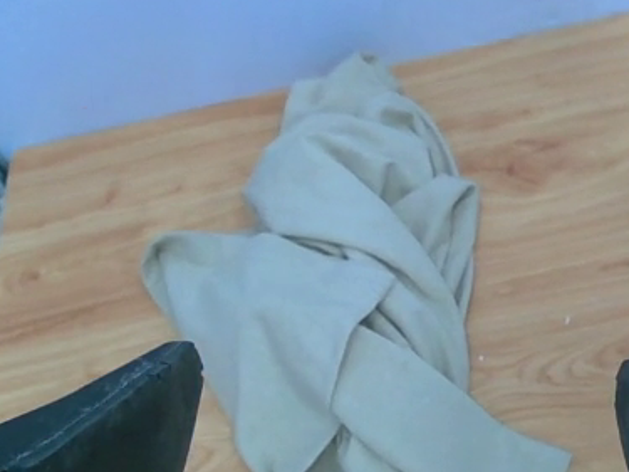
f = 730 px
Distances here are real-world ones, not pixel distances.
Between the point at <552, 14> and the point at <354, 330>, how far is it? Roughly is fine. 381 mm
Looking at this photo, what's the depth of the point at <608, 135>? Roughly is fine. 559 mm
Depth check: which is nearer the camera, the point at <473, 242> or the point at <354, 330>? the point at <354, 330>
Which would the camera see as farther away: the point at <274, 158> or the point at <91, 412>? the point at <274, 158>
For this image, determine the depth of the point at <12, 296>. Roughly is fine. 596 mm
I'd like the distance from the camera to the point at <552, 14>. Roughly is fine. 641 mm
